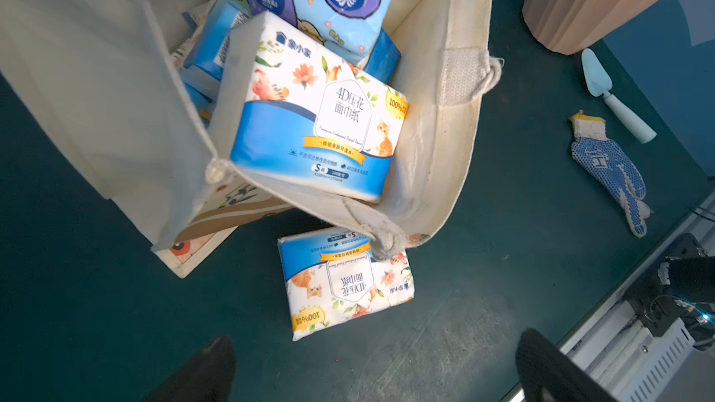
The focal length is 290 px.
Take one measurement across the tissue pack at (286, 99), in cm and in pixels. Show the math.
Actual size ≈ 12.0 cm
Opposite edges: (223, 80), (398, 134)
Size in the image = √((398 - 223)² + (134 - 80)²) = 183 px
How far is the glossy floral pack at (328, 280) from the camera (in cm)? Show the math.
Actual size ≈ 12.2 cm
Opposite edges: (286, 289), (408, 265)
Size in the image = √((408 - 286)² + (289 - 265)²) = 124 px
Depth = focal length · actual size / size in the image = 290 · 12.2 / 124 = 28.5 cm
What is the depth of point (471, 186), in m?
0.43
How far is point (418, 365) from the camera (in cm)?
33.6
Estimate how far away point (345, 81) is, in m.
0.18
